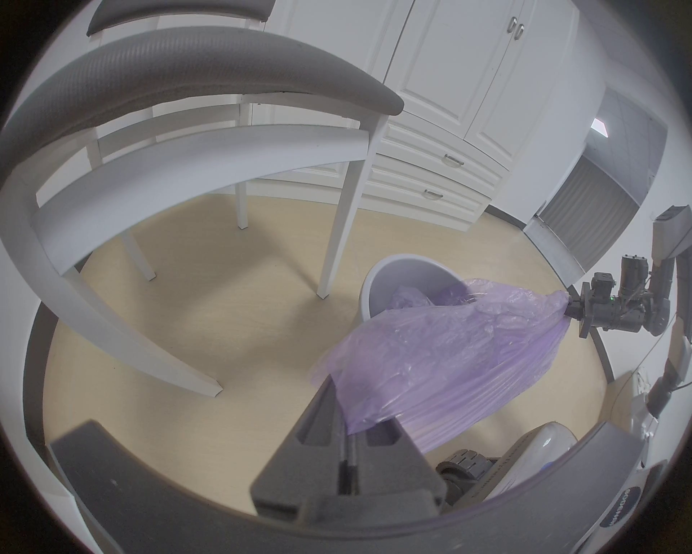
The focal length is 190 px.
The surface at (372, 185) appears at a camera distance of 74 centimeters.
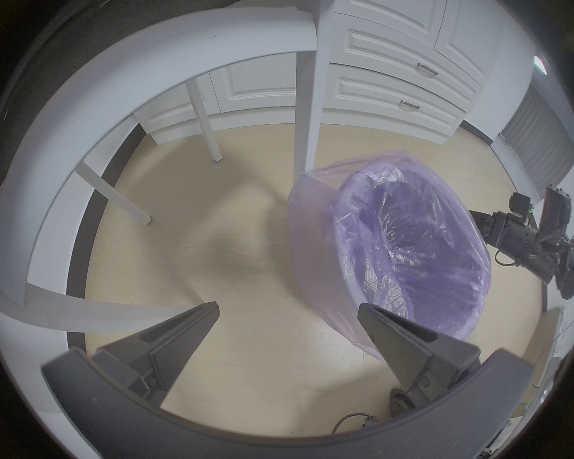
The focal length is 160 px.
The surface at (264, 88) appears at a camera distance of 44 centimeters.
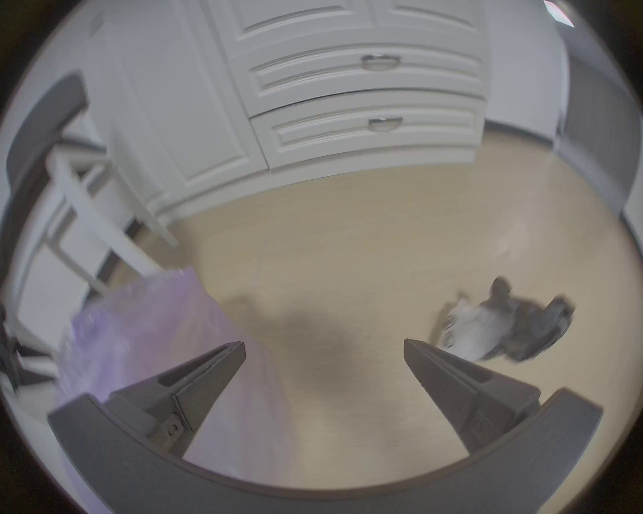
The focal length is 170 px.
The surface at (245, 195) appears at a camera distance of 63 centimeters.
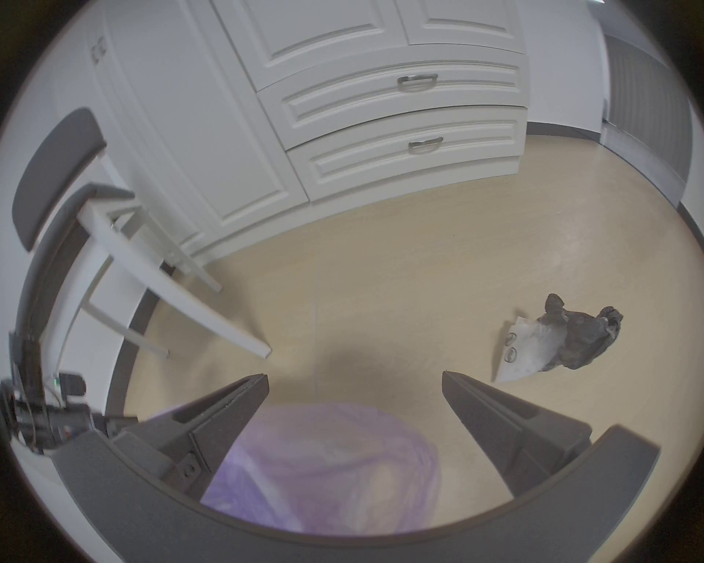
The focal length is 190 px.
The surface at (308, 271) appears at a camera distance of 52 centimeters.
